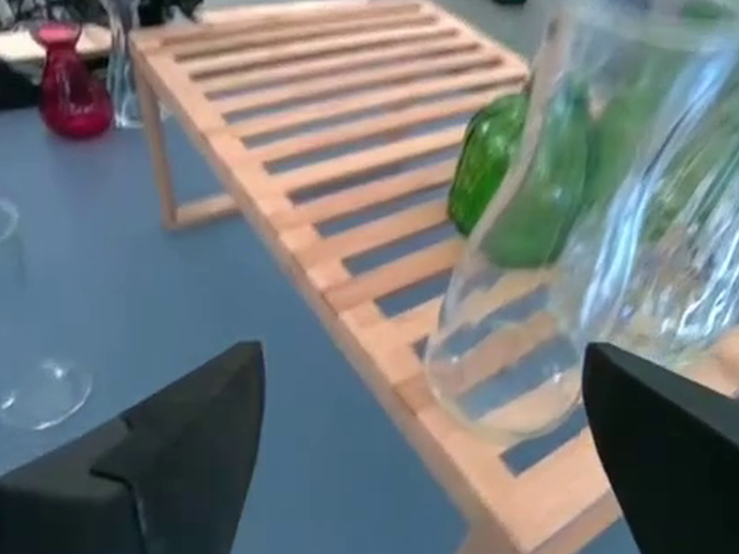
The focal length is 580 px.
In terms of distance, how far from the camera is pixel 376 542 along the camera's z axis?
0.34 metres

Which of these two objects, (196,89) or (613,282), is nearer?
(613,282)

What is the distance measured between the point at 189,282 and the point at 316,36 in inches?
8.37

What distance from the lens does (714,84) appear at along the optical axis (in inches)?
5.16

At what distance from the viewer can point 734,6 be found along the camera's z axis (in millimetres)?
127

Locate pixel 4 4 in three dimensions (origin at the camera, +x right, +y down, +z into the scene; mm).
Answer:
(-1271, -949, 2009)

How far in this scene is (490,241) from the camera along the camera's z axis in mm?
180

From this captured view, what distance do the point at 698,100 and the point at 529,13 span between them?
3.05 m

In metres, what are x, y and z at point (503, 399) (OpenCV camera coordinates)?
(0.047, 0.043, 0.204)

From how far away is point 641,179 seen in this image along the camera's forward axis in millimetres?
150

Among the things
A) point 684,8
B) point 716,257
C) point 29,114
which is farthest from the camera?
point 29,114

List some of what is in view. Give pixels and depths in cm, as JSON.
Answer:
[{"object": "red vases", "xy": [73, 84], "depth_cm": 55.0}]

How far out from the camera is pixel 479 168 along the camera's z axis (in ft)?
0.89

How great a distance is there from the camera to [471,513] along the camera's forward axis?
194mm

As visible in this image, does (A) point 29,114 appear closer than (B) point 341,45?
No

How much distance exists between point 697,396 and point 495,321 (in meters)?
0.11

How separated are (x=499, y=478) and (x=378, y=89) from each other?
10.59 inches

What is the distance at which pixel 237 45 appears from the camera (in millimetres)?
394
